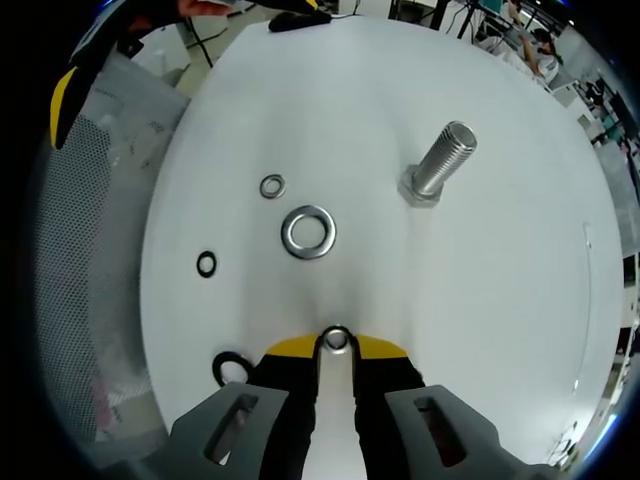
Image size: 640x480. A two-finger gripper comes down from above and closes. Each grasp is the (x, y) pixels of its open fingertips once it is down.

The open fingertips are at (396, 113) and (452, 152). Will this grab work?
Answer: No

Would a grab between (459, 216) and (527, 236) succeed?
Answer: No

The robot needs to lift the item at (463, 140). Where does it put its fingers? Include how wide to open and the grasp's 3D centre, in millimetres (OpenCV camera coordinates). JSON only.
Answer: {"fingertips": [[406, 151], [467, 183]], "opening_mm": 43, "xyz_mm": [65, -46, 107]}

